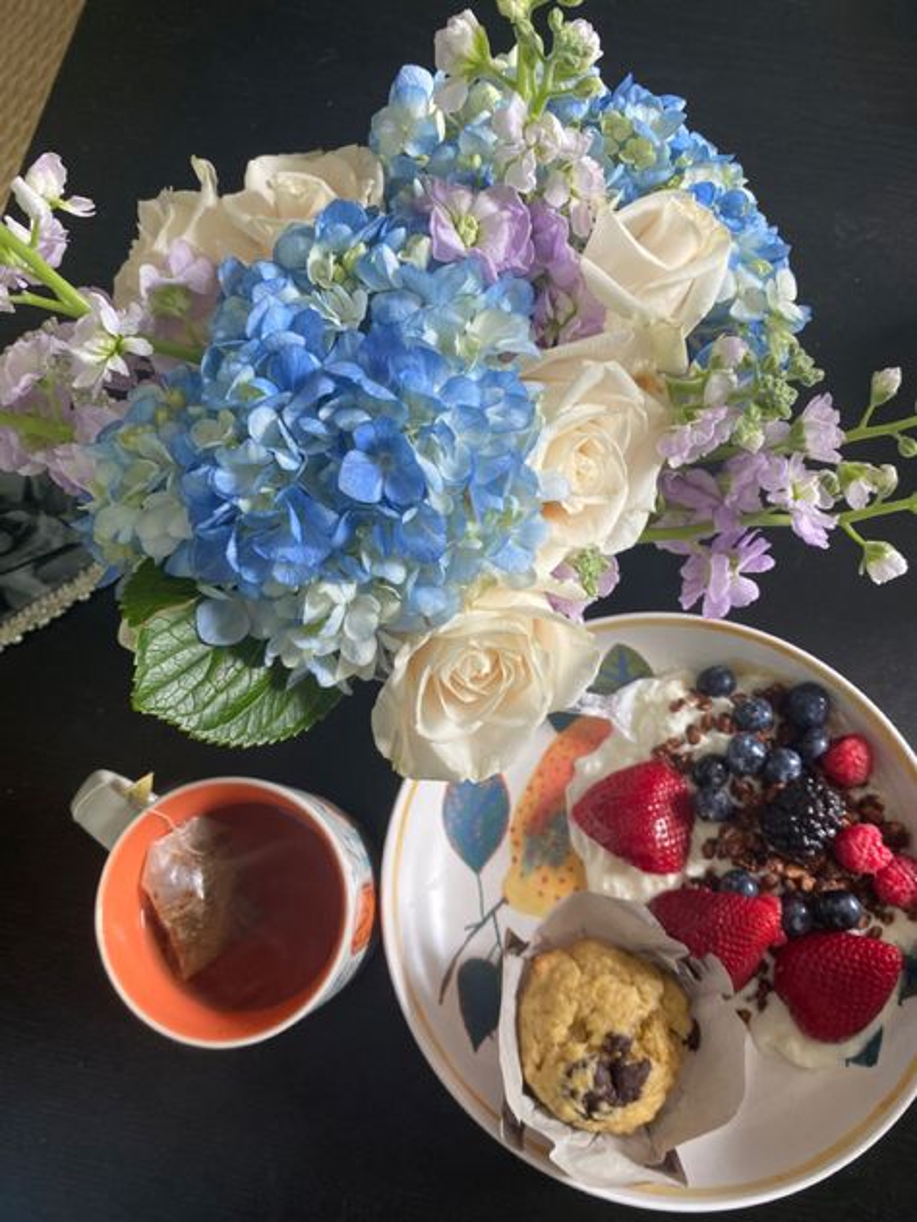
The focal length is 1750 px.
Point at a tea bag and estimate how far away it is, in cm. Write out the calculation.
Pixel: (192, 892)
Endpoints: (190, 820), (194, 975)
Apparent size = sqrt((194 - 190)**2 + (975 - 820)**2) = 155 px
Real size ~ 5.9 cm
Depth = focal length * real size / apparent size = 1750 * 5.9 / 155 = 66.6 cm
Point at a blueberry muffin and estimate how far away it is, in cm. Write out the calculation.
Pixel: (600, 1035)
Endpoints: (577, 942), (625, 1132)
Apparent size = sqrt((625 - 577)**2 + (1132 - 942)**2) = 196 px
Real size ~ 7.4 cm
Depth = focal length * real size / apparent size = 1750 * 7.4 / 196 = 66.1 cm
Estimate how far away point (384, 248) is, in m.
0.47
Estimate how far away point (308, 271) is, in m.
0.47
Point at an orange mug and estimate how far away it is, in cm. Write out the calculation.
Pixel: (277, 892)
Endpoints: (76, 818), (362, 954)
Apparent size = sqrt((362 - 76)**2 + (954 - 818)**2) = 317 px
Real size ~ 11.9 cm
Depth = focal length * real size / apparent size = 1750 * 11.9 / 317 = 65.7 cm
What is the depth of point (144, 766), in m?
0.72
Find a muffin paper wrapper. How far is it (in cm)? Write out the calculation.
Pixel: (699, 1070)
Endpoints: (606, 896), (649, 1182)
Apparent size = sqrt((649 - 606)**2 + (1182 - 896)**2) = 289 px
Real size ~ 10.8 cm
Depth = focal length * real size / apparent size = 1750 * 10.8 / 289 = 65.4 cm
